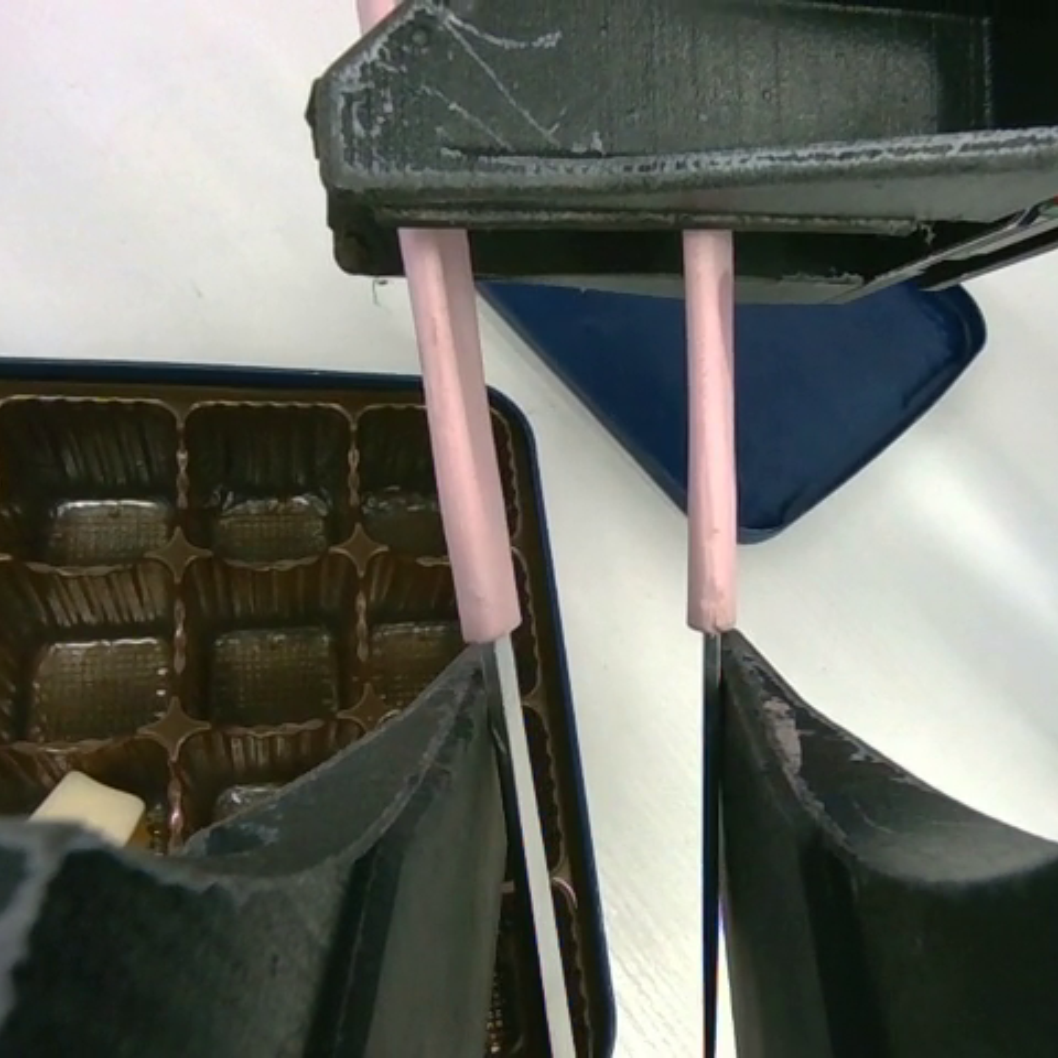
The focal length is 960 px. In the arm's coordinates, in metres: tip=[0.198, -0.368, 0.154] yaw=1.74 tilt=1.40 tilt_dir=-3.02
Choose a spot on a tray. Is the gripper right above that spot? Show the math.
Tray: pixel (197, 574)
Where the gripper would land: (611, 651)
Error right in the picture ≈ -0.078 m
Error up in the picture ≈ 0.049 m
Picture right, in the arm's axes = (cos(yaw), sin(yaw)) = (cos(1.74), sin(1.74)) = (-0.168, 0.986)
Picture up, in the arm's axes = (-sin(yaw), cos(yaw)) = (-0.986, -0.168)
Move = error right · picture right + error up · picture up = -0.078 · (-0.168, 0.986) + 0.049 · (-0.986, -0.168) = (-0.035, -0.085) m
New position = tip + move = (0.198, -0.368) + (-0.035, -0.085) = (0.163, -0.453) m
Length of the move = √((-0.035)² + (-0.085)²) = 0.092 m
Lined up (within 0.02 m)? 0.092 ≥ 0.02, so no
